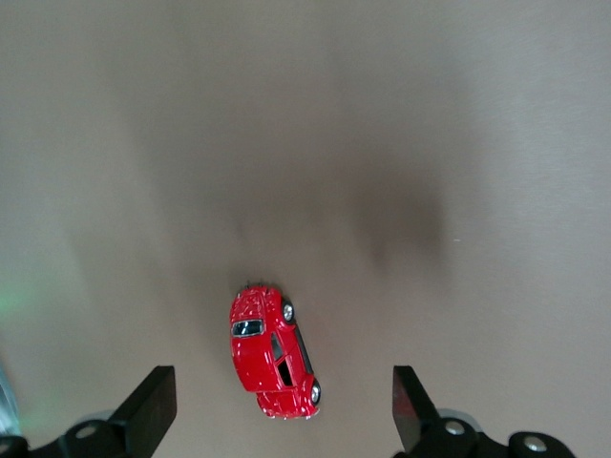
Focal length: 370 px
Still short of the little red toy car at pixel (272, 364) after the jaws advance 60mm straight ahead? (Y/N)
N
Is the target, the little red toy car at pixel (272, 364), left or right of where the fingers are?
left
